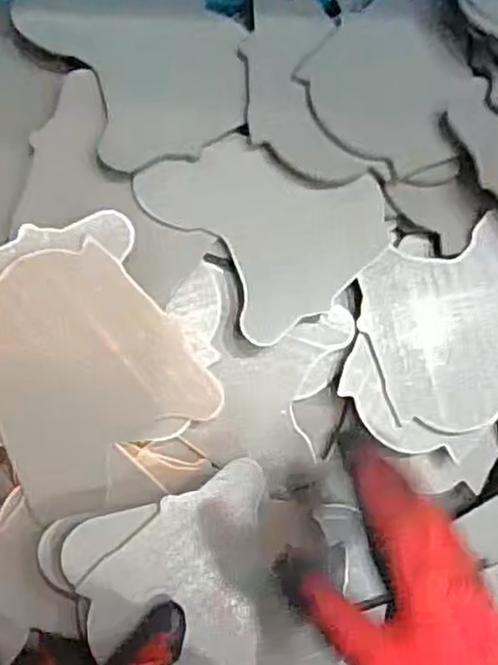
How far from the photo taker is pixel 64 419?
0.40m

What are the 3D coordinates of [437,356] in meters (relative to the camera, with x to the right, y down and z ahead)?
(0.121, 0.020, 0.476)

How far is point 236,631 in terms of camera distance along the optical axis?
381 millimetres

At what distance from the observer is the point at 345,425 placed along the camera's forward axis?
0.46 m

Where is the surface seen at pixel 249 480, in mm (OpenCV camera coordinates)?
(0, 85, 391)

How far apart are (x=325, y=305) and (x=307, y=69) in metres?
0.15

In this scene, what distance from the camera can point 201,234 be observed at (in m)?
0.44

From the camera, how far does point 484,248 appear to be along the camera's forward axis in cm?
49.8

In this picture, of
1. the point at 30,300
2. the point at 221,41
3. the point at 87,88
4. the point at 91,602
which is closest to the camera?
the point at 91,602

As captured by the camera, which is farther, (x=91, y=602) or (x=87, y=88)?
(x=87, y=88)

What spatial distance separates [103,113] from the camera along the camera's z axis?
44.1cm

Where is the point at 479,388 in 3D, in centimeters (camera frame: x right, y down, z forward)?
(15.0, 4.1, 47.9)

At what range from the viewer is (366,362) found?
1.524ft

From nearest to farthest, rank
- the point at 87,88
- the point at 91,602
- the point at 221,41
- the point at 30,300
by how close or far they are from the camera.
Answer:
the point at 91,602
the point at 30,300
the point at 87,88
the point at 221,41

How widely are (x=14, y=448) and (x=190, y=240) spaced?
0.534ft

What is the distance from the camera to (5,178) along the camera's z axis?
0.42 metres

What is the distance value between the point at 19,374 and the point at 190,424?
104 millimetres

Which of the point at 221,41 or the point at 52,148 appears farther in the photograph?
the point at 221,41

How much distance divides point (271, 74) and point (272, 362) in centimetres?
18.3

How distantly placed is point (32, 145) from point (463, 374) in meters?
0.30

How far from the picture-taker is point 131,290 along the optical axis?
1.336ft

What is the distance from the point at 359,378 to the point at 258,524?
0.407ft
